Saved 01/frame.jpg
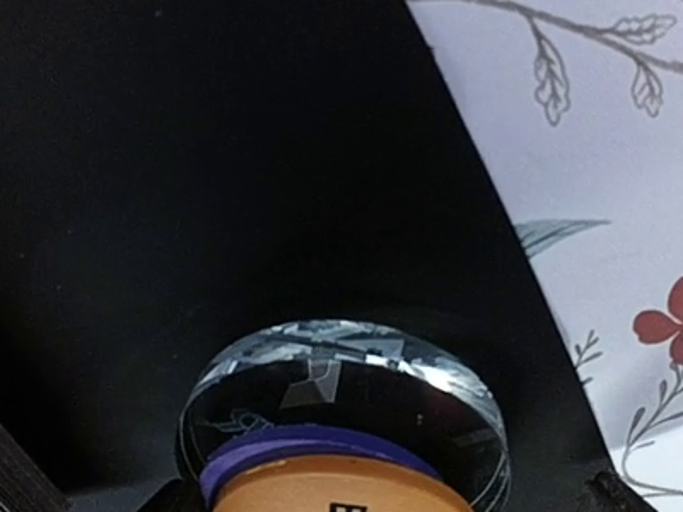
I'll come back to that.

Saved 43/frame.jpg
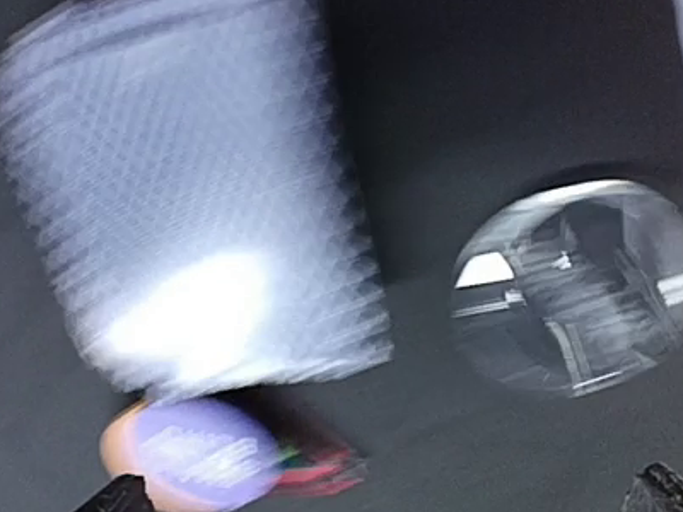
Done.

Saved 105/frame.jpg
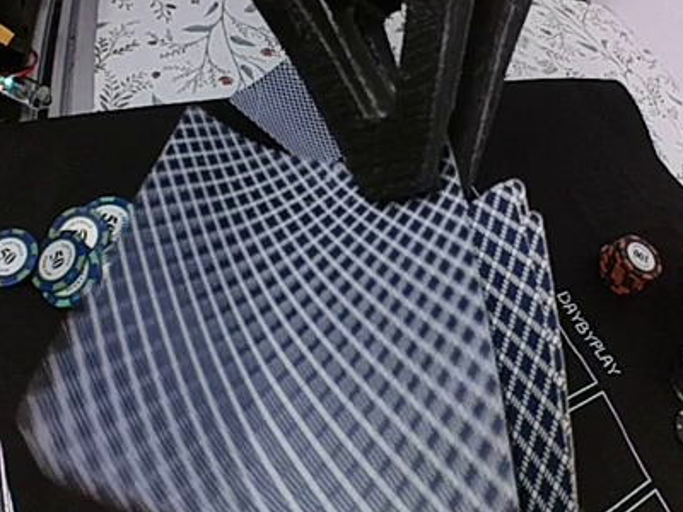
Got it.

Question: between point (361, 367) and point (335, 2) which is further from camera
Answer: Point (335, 2)

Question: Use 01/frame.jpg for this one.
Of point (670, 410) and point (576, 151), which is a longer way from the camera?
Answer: Point (670, 410)

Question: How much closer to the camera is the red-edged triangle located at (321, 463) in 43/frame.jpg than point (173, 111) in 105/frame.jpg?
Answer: 20.6 cm

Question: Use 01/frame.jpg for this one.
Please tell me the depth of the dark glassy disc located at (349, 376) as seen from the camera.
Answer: 8.4 cm

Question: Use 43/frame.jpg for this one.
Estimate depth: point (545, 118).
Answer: 13.0 cm

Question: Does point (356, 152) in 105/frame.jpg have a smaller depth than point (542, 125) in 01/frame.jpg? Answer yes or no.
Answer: No

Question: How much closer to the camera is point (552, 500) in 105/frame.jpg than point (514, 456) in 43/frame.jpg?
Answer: 10.3 cm

